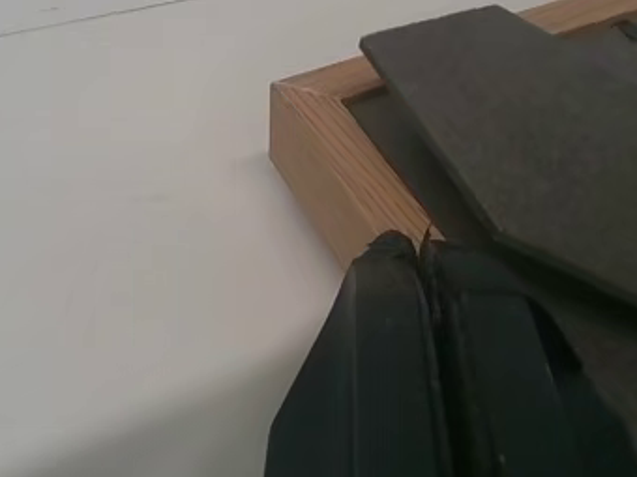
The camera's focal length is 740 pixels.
Query: What depth would a depth sensor at the camera report for the spot at 278,474? Give it in cm. Tell me briefly.
Result: The camera is 6 centimeters from the spot at 278,474.
Query: From the camera's point of view, is the spot at 546,371 or the spot at 418,184 farther away? Tell me briefly.
Result: The spot at 418,184 is further away.
Query: The spot at 632,167 vs the spot at 379,393: is the first one farther from the camera?
Result: yes
Query: depth of the spot at 349,115
Give it in cm. Tell me briefly.
Result: Roughly 13 centimeters.
Query: In three-dimensional space, how far apart are the spot at 632,167 and the spot at 546,371? Give it in cm. Tell me briefly.
Result: roughly 7 centimeters
